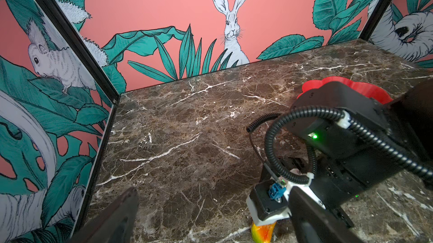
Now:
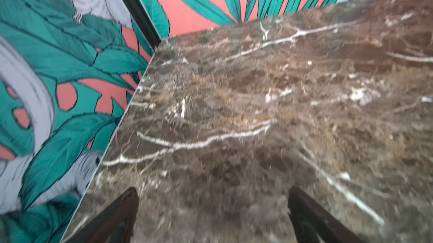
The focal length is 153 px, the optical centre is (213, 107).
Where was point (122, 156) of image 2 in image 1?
[112, 176]
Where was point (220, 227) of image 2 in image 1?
[182, 184]
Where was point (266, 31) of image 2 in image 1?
[193, 86]
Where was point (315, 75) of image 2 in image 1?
[216, 108]
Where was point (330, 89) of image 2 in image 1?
[223, 113]
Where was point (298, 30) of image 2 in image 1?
[208, 85]
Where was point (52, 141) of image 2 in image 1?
[56, 178]
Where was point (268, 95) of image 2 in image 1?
[197, 121]
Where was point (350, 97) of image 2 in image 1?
[230, 115]
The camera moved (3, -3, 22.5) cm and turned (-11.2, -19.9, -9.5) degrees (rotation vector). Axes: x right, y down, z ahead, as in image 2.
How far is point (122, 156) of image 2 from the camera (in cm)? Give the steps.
In image 1: (112, 176)
Lens distortion: small, but non-square pixels can throw off triangulation
Depth ≈ 25.6 cm
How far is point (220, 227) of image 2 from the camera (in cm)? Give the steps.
In image 1: (182, 184)
Lens distortion: small, but non-square pixels can throw off triangulation
Depth ≈ 16.7 cm
